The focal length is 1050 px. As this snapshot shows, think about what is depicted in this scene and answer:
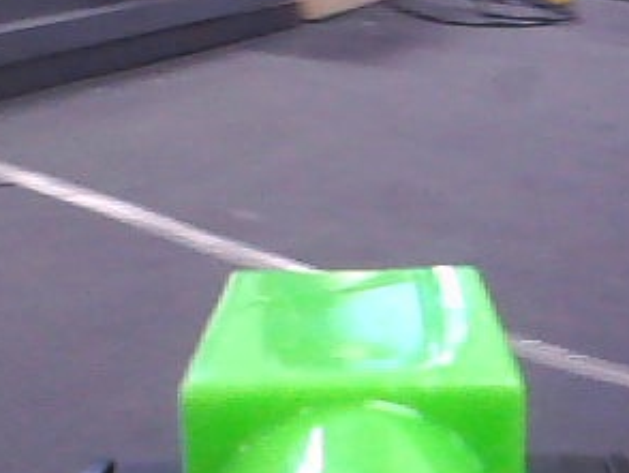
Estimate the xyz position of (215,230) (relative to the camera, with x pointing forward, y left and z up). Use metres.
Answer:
(0.938, 0.088, 0.005)

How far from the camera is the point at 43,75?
4.311 feet

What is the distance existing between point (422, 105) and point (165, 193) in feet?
1.484

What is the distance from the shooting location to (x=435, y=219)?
985 mm

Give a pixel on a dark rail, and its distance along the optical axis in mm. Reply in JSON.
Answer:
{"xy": [1, 52], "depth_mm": 1253}

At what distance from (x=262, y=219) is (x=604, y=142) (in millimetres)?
474

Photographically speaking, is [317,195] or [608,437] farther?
[317,195]

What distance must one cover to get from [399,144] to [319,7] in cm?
65.8

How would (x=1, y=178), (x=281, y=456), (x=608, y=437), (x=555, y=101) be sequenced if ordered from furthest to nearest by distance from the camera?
1. (x=555, y=101)
2. (x=1, y=178)
3. (x=608, y=437)
4. (x=281, y=456)

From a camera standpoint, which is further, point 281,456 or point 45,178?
point 45,178

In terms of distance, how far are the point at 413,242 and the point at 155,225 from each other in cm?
22.9

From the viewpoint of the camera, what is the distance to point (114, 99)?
1305 millimetres

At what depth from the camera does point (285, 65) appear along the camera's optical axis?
1.510 metres

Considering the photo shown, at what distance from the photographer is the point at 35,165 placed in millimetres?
1068

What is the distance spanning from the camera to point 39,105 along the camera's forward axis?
1266 mm

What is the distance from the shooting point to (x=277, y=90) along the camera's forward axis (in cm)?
138.2

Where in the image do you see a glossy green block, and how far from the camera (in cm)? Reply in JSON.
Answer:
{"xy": [347, 469], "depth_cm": 8.8}

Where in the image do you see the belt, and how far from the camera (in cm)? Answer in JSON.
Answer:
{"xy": [535, 168], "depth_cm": 113.0}

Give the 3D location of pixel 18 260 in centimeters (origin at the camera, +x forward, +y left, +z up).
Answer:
(85.9, 23.8, -1.9)

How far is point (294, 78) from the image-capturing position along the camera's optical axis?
1.444m
